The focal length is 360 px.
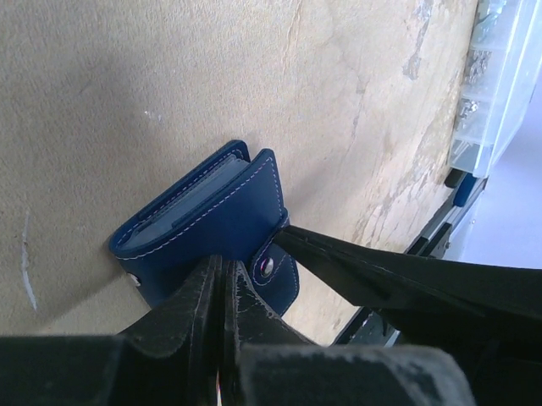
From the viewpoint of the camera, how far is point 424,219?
1.601 feet

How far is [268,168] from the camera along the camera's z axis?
155 mm

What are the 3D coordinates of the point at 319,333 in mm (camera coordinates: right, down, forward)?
(44, 121, 339)

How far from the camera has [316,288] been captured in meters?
0.293

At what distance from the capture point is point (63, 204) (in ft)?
0.362

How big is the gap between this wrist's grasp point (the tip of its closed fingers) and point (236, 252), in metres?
0.011

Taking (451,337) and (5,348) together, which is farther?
(451,337)

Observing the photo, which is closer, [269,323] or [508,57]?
[269,323]

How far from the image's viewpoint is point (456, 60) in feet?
1.178

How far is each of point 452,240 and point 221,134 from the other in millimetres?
625

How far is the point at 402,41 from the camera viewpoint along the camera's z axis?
0.840 feet

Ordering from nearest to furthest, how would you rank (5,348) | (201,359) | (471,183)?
(5,348) → (201,359) → (471,183)

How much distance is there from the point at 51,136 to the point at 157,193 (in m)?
0.045

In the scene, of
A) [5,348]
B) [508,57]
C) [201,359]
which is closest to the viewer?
[5,348]

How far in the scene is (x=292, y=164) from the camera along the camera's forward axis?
0.204 metres

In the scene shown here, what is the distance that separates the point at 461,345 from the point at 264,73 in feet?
0.452

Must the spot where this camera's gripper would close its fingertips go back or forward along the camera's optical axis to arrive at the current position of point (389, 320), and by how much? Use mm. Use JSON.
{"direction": "forward", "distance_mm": 19}

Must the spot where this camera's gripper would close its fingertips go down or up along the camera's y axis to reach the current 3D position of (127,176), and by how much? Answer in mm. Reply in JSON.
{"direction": "up", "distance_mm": 35}

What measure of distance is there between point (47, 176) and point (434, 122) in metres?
0.361

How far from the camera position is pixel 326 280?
0.575ft

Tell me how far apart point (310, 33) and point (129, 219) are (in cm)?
12.1

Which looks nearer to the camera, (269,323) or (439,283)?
(269,323)

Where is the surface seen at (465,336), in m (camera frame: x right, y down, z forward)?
(0.072, 0.050, 0.140)

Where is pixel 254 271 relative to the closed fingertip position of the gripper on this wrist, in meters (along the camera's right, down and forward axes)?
(0.012, 0.006, 0.021)

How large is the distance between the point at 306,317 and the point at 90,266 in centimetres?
20.8

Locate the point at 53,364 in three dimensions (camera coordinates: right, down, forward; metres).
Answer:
(-0.019, 0.014, 0.030)

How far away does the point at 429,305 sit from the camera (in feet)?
0.454
